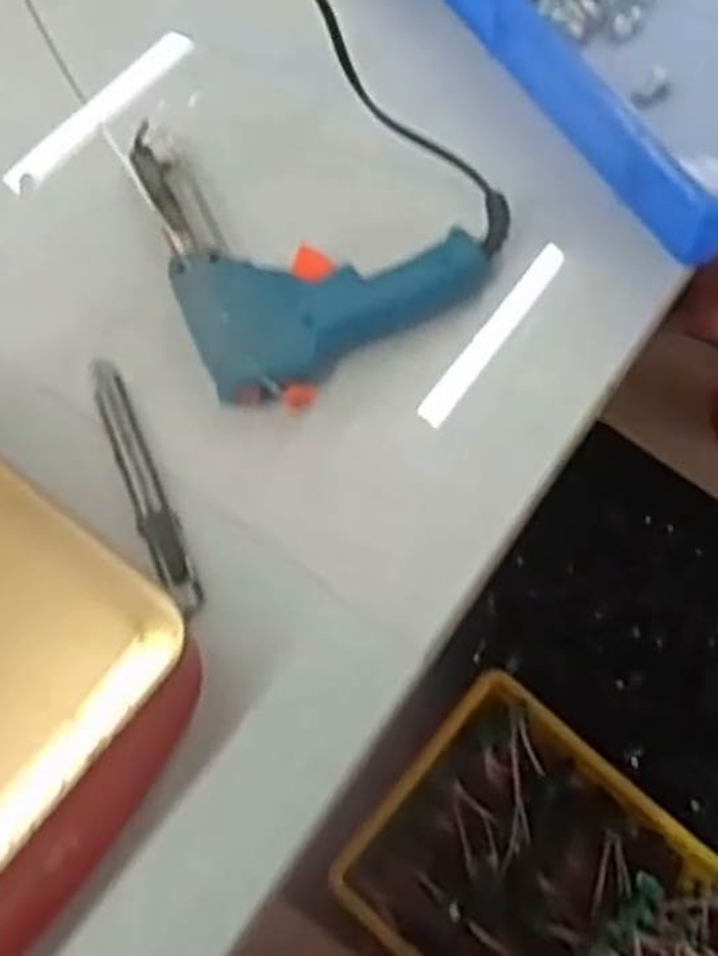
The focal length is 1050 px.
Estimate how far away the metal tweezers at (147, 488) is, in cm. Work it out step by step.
Edge pixels: (96, 361), (193, 618)
Actual size parallel to the image plane ≈ 12.6 cm
Size in the image = √((193 - 96)² + (618 - 361)²) = 275 px
Distance from the camera = focal length · actual size / size in the image = 1050 · 12.6 / 275 = 48.1 cm
